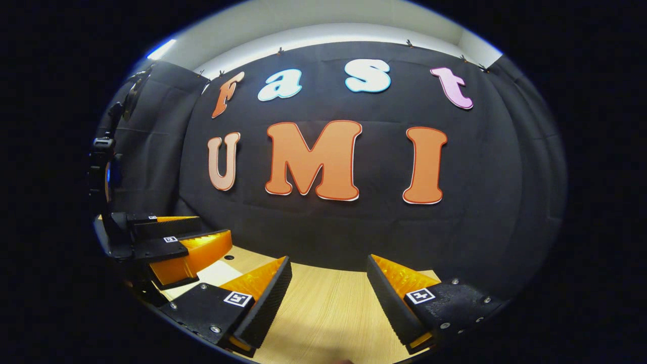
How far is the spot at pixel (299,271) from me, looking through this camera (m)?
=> 0.620 m.
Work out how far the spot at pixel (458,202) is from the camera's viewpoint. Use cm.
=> 46.6 cm.
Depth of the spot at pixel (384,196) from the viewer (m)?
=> 0.530 m.
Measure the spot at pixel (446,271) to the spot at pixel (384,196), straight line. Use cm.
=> 55.0 cm.
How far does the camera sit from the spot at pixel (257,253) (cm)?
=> 71.5 cm.
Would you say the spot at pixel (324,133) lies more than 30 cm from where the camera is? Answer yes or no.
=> Yes.
